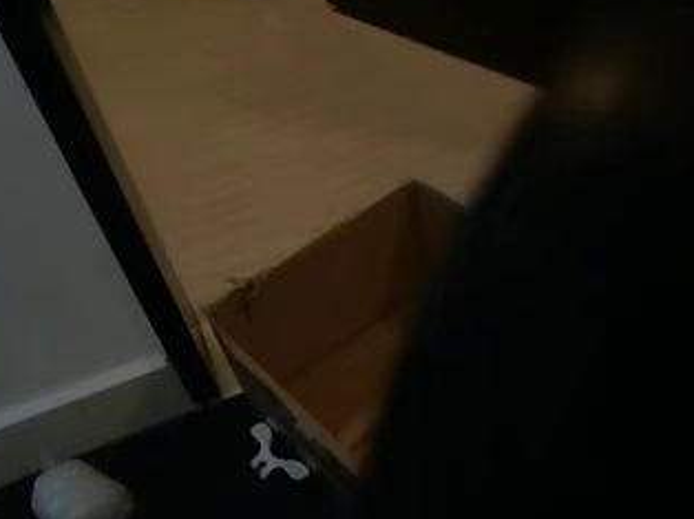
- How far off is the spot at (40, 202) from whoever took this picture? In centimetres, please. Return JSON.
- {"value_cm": 83.5}
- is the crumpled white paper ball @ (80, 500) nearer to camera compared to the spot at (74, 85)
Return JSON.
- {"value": false}
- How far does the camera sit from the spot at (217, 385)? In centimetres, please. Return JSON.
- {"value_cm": 107.2}
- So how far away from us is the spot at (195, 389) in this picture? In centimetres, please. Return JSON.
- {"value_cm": 104.9}
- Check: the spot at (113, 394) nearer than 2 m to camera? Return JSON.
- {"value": true}
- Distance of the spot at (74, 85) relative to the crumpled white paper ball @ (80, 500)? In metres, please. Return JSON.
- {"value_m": 0.403}
